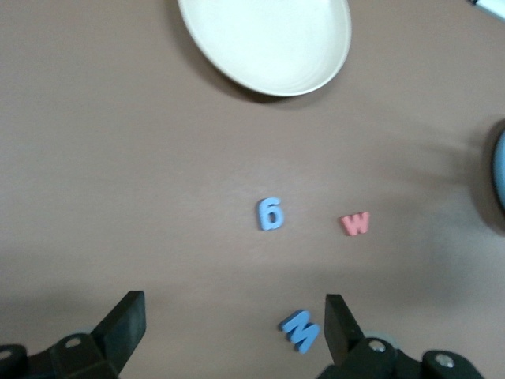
Teleop question: on the wrist feed, do I drive up or down to aim at the plate at pixel (281, 47)? Tell me briefly. That's a move up.
State whether the small blue letter at pixel (271, 216) appears left or right of the gripper. Tell me briefly. My answer: right.
How much more forward travel do the fingers need to be level with the small blue letter at pixel (271, 216)? Answer in centimetres. Tell me briefly. 16.0 cm in the pointing direction.
would 30 cm of forward travel leave the gripper short of the plate at pixel (281, 47) no
Exercise: find the lateral displacement from the fingertips to the plate at pixel (281, 47). Answer in centimetres. Tell me briefly. 4.0 cm right or so.
What's the end-effector-frame vertical offset between the gripper's line and the small blue letter at pixel (271, 216)? Answer in centimetres. Tell me briefly. Approximately 2.3 cm up.
